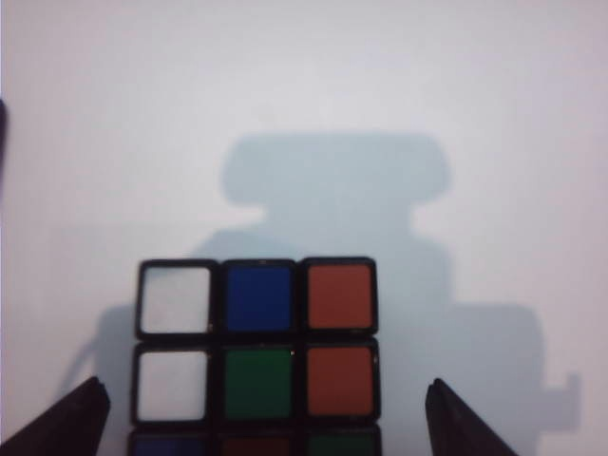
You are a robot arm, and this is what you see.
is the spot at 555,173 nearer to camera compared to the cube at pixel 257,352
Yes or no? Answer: no
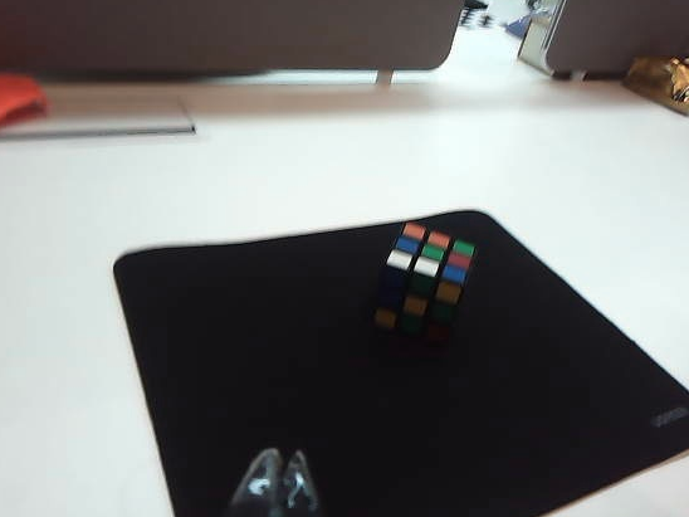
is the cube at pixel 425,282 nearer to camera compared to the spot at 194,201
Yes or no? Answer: yes
